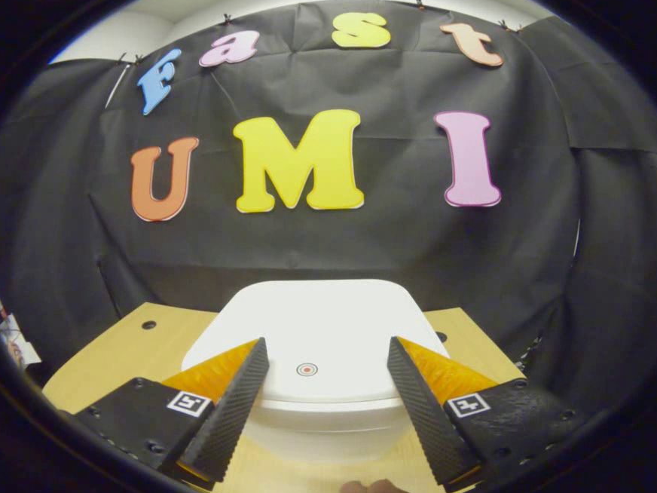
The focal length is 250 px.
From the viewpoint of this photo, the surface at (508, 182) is 20.3 inches away.
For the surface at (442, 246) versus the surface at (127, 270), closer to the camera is the surface at (442, 246).
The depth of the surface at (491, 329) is 24.8 inches.
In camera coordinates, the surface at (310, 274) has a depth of 25.8 inches.
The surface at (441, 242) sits 23.2 inches from the camera.
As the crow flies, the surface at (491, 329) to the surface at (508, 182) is 21.0 inches.
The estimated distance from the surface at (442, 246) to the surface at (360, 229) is 9.0 inches.
